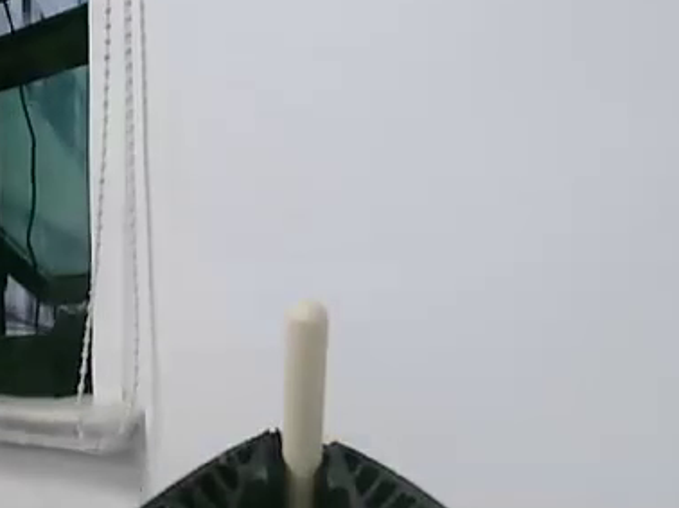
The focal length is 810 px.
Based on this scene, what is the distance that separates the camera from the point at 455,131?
539 millimetres

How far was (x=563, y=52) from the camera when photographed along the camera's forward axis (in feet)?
1.64

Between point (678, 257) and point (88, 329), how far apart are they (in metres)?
0.51

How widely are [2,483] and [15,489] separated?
0.02 m

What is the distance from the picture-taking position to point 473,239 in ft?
1.73

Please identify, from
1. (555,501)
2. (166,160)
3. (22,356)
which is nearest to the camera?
(555,501)

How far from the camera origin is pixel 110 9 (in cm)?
74.6

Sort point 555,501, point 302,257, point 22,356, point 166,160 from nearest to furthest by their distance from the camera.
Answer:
1. point 555,501
2. point 302,257
3. point 166,160
4. point 22,356

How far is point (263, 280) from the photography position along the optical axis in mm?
626

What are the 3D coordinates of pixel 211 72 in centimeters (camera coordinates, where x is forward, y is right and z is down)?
(67.2, -10.5, -14.8)

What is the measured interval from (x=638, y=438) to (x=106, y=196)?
495 mm

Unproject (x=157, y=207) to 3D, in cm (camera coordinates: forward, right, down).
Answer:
(69.7, -15.6, -4.0)

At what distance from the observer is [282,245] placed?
618 millimetres

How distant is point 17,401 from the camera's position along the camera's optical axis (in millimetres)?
784

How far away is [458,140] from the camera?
0.54 m

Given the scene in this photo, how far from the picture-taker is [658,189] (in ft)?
1.51

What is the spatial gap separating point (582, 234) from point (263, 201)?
254mm

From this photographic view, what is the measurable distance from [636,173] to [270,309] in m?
0.29

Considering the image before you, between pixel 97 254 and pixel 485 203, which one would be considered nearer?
pixel 485 203

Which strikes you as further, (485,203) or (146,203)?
(146,203)

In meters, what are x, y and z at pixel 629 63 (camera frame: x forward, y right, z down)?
(0.475, 0.169, -0.111)

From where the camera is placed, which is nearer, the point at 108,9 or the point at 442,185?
the point at 442,185

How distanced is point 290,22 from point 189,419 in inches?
12.81
